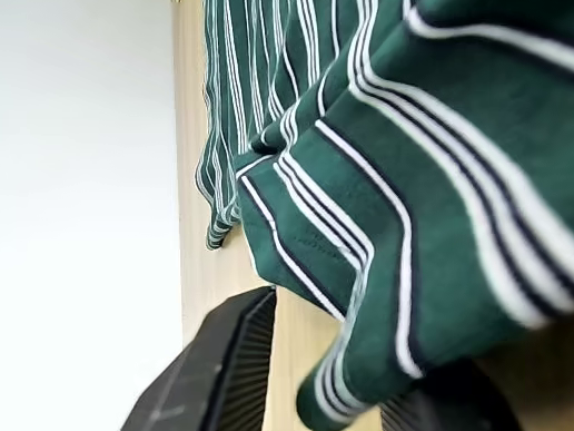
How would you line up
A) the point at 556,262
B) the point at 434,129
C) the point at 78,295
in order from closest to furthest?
the point at 556,262 → the point at 434,129 → the point at 78,295

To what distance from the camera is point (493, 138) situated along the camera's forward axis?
59 mm

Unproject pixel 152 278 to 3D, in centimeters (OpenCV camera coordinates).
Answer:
(-25.5, 12.3, 66.1)

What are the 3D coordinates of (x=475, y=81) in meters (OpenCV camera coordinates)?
(0.035, -0.024, 0.062)

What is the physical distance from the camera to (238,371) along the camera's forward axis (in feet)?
0.207

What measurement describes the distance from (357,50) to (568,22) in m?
0.048

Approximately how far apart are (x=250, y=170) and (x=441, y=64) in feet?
0.316

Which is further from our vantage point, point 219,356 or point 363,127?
point 363,127

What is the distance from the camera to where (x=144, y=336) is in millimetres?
629

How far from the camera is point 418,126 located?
0.234ft

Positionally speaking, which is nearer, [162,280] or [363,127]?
[363,127]

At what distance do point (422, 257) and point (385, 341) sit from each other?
0.056ft

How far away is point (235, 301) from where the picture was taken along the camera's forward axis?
87 millimetres

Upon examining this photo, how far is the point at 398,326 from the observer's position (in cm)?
5.8

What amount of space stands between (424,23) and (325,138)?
3.8 centimetres

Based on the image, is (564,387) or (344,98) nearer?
(564,387)

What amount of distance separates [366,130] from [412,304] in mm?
44

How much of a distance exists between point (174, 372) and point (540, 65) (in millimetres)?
82

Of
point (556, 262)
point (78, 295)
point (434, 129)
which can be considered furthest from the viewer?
point (78, 295)

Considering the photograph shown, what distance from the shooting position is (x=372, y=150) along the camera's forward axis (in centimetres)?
8.0

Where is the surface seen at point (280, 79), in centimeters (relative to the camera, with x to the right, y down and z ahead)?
(-0.2, -6.2, 16.4)

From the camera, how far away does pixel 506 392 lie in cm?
6.5

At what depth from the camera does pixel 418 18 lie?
66 mm
